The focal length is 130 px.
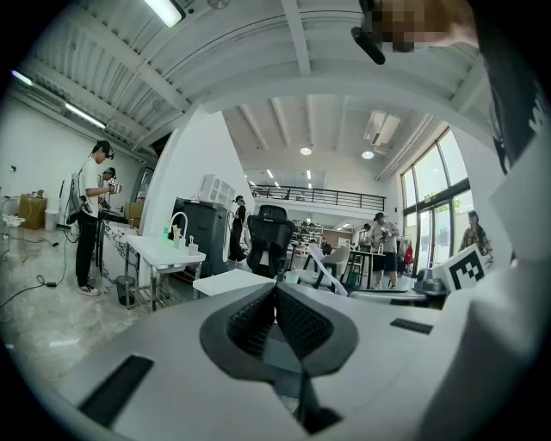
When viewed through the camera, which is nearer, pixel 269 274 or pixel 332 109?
pixel 269 274

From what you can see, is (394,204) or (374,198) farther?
(374,198)

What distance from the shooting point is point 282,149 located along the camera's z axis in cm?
686.3

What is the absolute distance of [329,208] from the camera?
573.4 cm

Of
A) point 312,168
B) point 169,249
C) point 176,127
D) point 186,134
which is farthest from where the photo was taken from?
point 312,168

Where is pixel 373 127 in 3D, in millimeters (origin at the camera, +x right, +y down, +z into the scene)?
(3363, -3177, 3267)

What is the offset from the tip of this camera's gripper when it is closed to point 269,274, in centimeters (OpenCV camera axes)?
(-6.7, 53.8, 124.3)

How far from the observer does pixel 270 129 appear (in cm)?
584.1

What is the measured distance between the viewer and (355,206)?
18.128 feet

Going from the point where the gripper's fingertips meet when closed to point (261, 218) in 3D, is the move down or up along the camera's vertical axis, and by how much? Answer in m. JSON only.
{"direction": "up", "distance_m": 0.072}

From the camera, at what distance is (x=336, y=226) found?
6203 millimetres

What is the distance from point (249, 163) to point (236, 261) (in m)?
6.425

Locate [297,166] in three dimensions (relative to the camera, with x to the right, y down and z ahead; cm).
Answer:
(120.2, -290.9, 669.5)

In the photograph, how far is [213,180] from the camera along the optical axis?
8.782ft

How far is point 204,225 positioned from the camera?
1.453m

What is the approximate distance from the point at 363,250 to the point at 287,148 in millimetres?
6583

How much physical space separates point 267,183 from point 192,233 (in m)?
6.534

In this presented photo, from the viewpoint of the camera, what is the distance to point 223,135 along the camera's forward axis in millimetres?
2955

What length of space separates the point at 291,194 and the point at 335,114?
14.007 feet

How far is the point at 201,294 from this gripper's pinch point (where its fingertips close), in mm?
636

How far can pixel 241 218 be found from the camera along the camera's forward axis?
279.1 cm

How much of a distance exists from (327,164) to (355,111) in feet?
9.417

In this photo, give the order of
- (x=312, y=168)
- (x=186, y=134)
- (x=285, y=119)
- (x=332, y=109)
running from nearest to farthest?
1. (x=186, y=134)
2. (x=332, y=109)
3. (x=285, y=119)
4. (x=312, y=168)

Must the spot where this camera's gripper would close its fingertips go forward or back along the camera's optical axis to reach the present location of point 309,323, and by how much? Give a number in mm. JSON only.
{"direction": "back", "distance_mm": 49}

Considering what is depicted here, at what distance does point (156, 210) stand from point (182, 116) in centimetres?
159.2

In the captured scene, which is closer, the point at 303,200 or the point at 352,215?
the point at 352,215

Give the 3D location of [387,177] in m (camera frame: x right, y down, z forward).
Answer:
(5.433, -2.047, 4.952)
